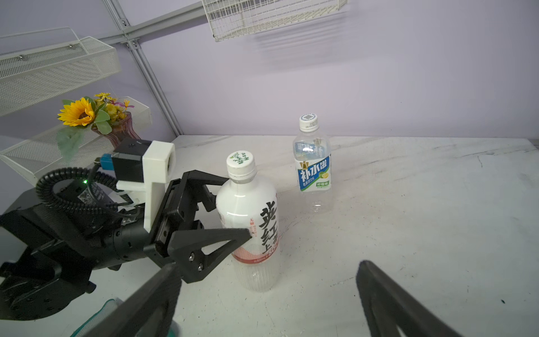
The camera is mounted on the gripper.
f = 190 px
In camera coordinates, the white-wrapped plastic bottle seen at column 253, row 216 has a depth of 20 centimeters.
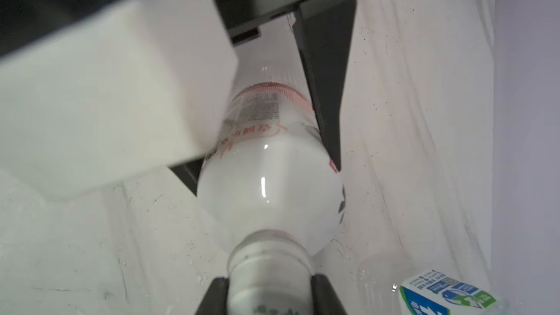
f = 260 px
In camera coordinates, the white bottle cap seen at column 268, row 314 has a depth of 8 centimeters.
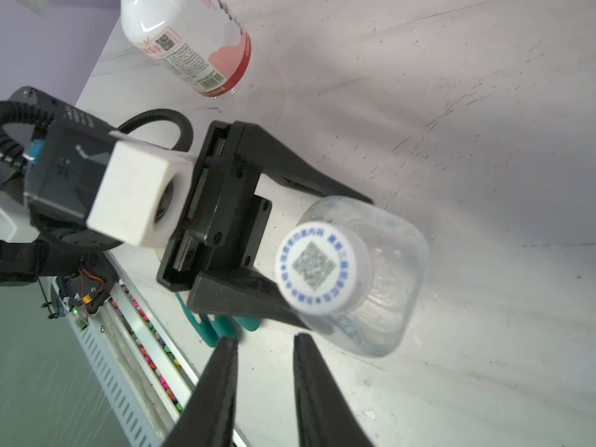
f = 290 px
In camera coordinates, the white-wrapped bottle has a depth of 21 centimeters.
